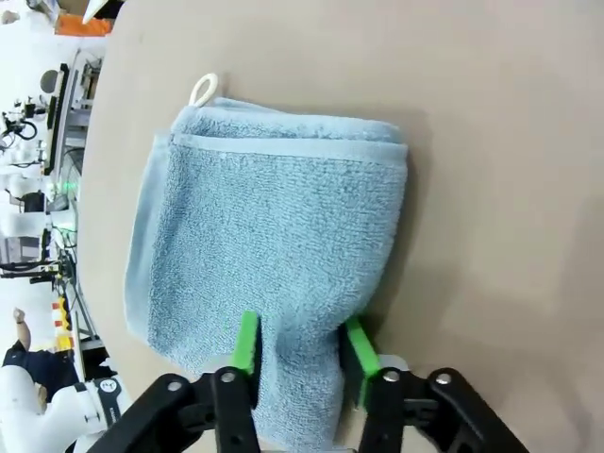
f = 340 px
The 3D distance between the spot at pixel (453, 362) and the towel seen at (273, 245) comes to 0.09m.
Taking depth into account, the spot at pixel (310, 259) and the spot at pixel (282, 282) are 0.02m apart.
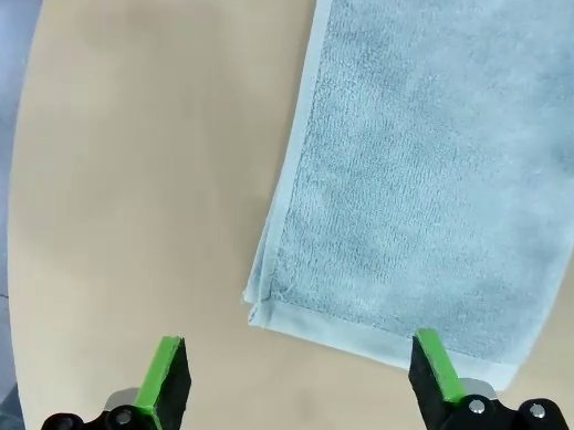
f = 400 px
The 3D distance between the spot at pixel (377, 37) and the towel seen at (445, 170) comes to 0.08m.
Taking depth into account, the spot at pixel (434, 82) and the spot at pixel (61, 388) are 0.34m apart.
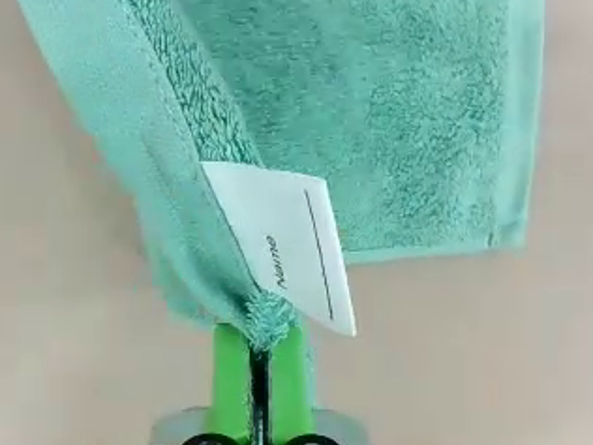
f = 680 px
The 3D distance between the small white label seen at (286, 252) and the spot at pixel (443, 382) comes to 0.24m.
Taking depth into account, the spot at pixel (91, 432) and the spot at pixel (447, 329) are 0.18m apart.
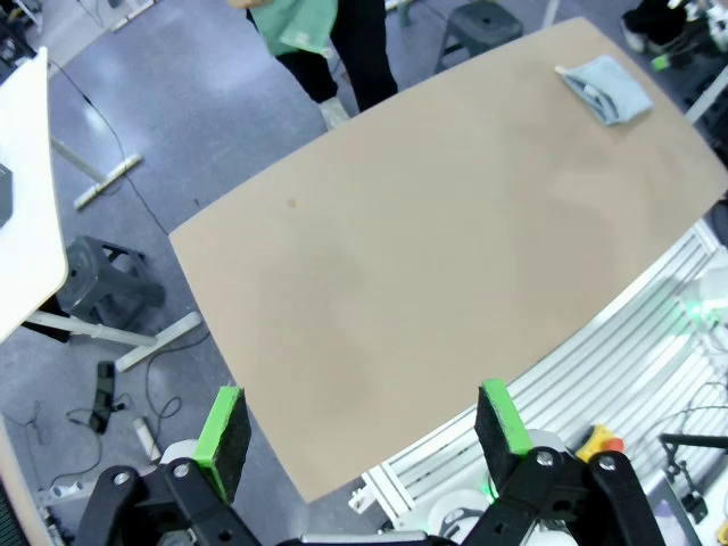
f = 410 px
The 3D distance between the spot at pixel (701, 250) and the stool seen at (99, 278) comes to 1.95m.
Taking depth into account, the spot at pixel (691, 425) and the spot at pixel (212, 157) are 2.14m apart.
